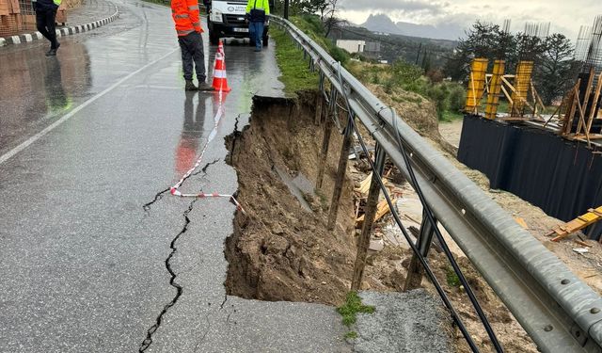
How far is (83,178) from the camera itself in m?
4.91

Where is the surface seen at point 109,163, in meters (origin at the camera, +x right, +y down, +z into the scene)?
(-2.20, -0.15, 5.39)

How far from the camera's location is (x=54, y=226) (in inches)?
153

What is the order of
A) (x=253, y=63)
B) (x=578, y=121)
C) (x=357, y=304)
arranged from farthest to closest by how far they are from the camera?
(x=578, y=121)
(x=253, y=63)
(x=357, y=304)

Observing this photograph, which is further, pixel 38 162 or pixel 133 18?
pixel 133 18

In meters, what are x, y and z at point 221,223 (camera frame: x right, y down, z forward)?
(-0.70, 0.41, 4.12)

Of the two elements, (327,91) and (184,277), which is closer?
(184,277)

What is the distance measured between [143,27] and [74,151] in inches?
856

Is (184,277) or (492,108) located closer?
(184,277)

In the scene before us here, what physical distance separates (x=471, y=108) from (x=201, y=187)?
25.1 m

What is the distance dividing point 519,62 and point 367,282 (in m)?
24.6

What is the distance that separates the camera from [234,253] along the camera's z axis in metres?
3.97

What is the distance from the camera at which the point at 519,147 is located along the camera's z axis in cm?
2342

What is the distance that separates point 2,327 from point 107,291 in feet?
1.97

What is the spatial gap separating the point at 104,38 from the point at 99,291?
18.9 metres

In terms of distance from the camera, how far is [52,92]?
8.92m

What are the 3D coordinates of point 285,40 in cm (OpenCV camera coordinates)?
(-63, -558, 1914)

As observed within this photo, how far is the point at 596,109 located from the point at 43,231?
962 inches

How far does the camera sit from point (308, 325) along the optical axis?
2.88m

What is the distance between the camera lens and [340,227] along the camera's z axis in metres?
8.78

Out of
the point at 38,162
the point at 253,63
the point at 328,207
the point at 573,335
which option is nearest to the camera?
the point at 573,335

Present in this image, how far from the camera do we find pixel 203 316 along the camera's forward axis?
289cm

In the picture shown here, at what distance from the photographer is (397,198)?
49.1 ft
